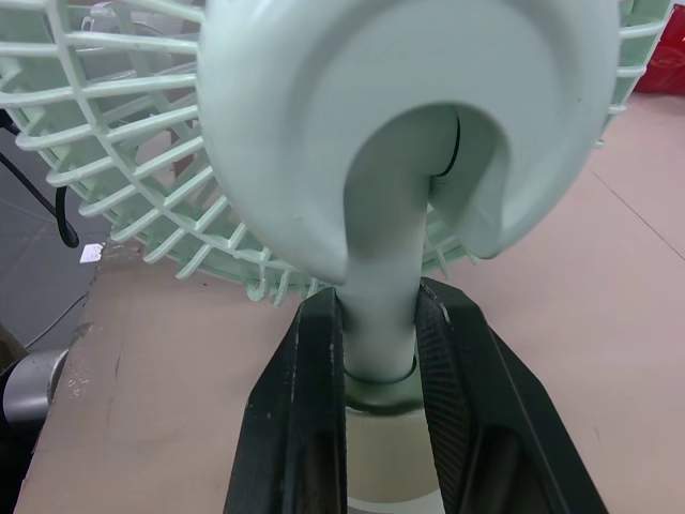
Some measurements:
Report the depth value at the surface at (301, 285). Answer in a sentence.
The photo places the surface at (301, 285) at a depth of 0.101 m.
Report the depth value at the surface at (282, 362). Answer in a sentence.
The photo places the surface at (282, 362) at a depth of 0.069 m.
Report the depth value at the surface at (121, 276). Answer in a sentence.
The photo places the surface at (121, 276) at a depth of 0.273 m.
Report the depth value at the surface at (88, 395). Answer in a sentence.
The photo places the surface at (88, 395) at a depth of 0.212 m.
Report the depth value at the surface at (210, 407). Answer in a sentence.
The photo places the surface at (210, 407) at a depth of 0.206 m.
Report the depth value at the surface at (364, 229). Answer in a sentence.
The photo places the surface at (364, 229) at a depth of 0.070 m.
Camera distance of the surface at (387, 409)? Answer in a sentence.
From the look of it, the surface at (387, 409) is 0.098 m from the camera.
